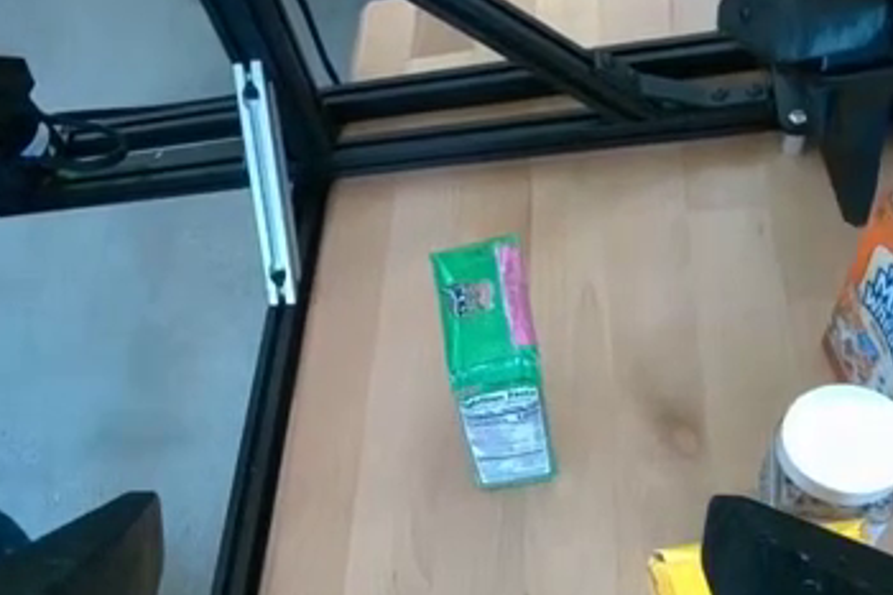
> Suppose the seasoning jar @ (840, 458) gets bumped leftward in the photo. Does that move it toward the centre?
Yes
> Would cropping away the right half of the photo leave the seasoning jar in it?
No
